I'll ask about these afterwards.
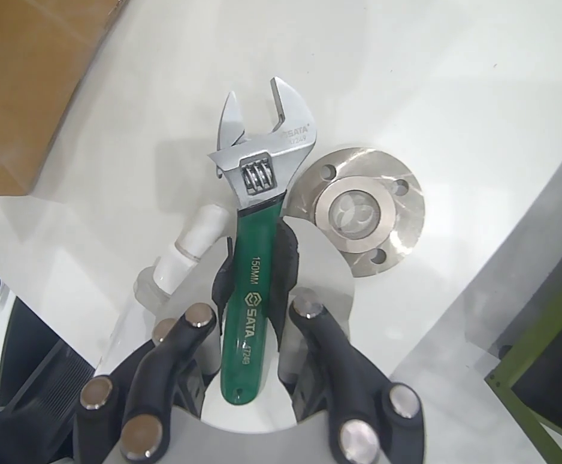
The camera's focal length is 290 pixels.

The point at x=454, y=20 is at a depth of 11.9 cm.
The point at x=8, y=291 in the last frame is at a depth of 54.6 cm.
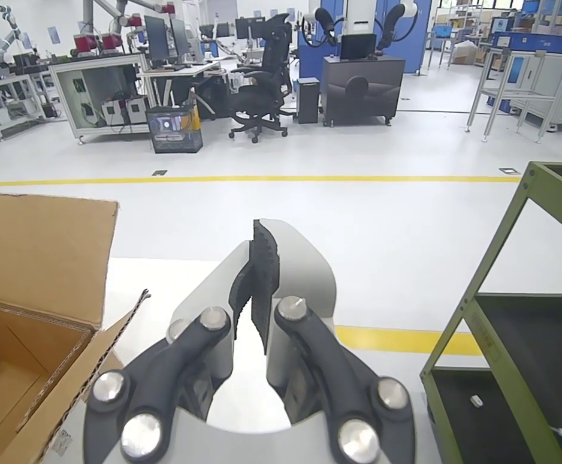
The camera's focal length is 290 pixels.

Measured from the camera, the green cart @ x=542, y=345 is 60.8 cm away.
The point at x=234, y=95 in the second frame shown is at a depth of 308.2 cm.
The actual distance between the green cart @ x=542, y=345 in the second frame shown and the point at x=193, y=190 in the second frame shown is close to 210.1 cm.
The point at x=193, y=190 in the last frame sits 219.9 cm from the camera.
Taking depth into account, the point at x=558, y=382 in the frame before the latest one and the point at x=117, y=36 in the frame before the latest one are 87.0 cm apart.
